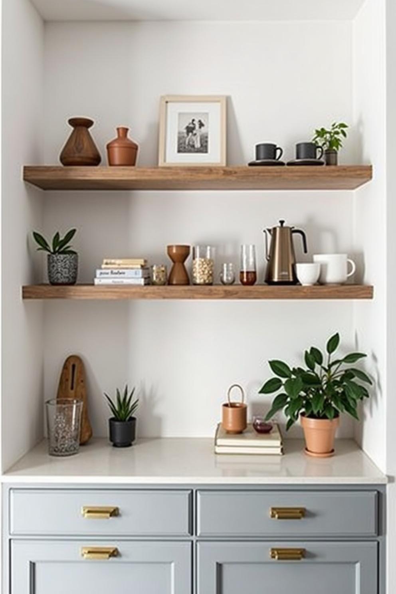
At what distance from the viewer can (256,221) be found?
2623 mm

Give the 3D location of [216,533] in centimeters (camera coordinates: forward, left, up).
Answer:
(212, -6, -74)

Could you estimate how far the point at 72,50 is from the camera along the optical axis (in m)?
2.64

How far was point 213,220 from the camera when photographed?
263 cm

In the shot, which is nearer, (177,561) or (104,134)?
(177,561)

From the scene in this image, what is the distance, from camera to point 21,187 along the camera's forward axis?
7.69 feet

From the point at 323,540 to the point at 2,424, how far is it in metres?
1.09

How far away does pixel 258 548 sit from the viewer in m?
2.12

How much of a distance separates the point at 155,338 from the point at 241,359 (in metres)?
0.35

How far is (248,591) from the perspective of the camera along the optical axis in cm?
213

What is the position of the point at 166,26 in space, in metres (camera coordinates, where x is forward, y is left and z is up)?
(2.62, 0.12, 1.06)

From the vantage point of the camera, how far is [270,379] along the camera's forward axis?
2.50m

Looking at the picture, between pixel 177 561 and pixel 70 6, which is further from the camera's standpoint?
pixel 70 6

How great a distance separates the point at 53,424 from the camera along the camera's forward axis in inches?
93.0

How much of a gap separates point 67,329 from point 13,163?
710 mm

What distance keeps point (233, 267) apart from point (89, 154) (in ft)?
2.25

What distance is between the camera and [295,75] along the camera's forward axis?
2613 mm

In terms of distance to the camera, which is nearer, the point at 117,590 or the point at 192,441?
the point at 117,590

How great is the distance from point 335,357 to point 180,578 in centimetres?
102

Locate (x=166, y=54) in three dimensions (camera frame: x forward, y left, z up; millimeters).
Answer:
(2627, 124, 947)

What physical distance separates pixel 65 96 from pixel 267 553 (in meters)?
1.83
